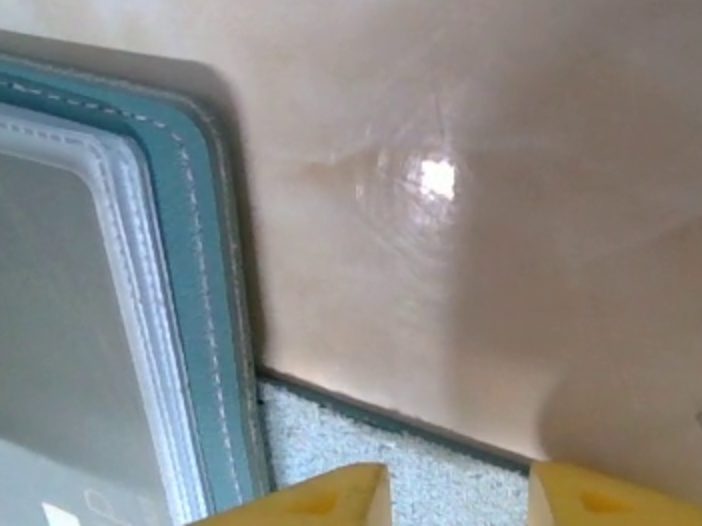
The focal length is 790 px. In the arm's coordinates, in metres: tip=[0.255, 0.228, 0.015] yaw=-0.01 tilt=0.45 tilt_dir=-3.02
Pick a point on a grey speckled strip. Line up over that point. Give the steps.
Grey speckled strip: pixel (419, 483)
Spot straight below the gripper: (482, 463)
Error right in the picture ≈ -0.009 m
Error up in the picture ≈ -0.007 m
Picture right, in the arm's axes = (cos(yaw), sin(yaw)) = (cos(-0.01), sin(-0.01)) = (1.000, -0.010)
Picture up, in the arm's axes = (-sin(yaw), cos(yaw)) = (0.010, 1.000)
Move = error right × picture right + error up × picture up = -0.009 × (1.000, -0.010) + (-0.007) × (0.010, 1.000) = (-0.009, -0.007) m
New position = tip + move = (0.255, 0.228) + (-0.009, -0.007) = (0.246, 0.221) m
Length of the move = √((-0.009)² + (-0.007)²) = 0.011 m
Lined up already (within 0.02 m)? 0.011 < 0.02, so yes
